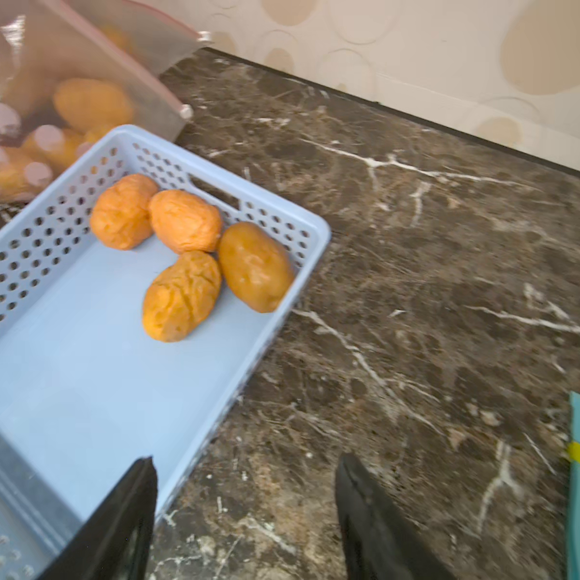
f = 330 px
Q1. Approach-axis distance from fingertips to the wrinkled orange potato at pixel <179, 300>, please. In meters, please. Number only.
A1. 0.190

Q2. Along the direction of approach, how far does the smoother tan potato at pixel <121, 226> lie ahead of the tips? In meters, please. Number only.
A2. 0.263

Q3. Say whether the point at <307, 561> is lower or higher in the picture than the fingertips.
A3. lower

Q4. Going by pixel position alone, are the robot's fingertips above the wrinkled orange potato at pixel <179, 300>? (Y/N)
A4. N

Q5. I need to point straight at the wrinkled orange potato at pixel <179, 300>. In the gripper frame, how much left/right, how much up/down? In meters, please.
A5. left by 0.059; down by 0.050

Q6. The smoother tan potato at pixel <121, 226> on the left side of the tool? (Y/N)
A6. Y

